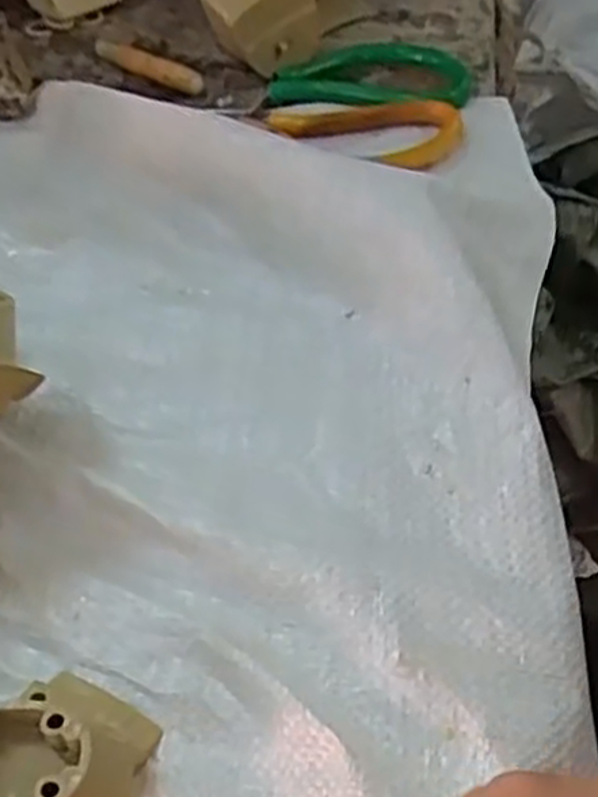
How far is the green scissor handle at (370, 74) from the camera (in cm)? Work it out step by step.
Opposite edges: (269, 80), (473, 79)
Actual span ≈ 10.4 cm
Span in the image = √((473 − 269)² + (80 − 79)²) = 204 px
Focal length ≈ 970 px
Distance from the camera = focal length × actual span ÷ span in the image = 970 × 10.4 ÷ 204 = 49.5 cm
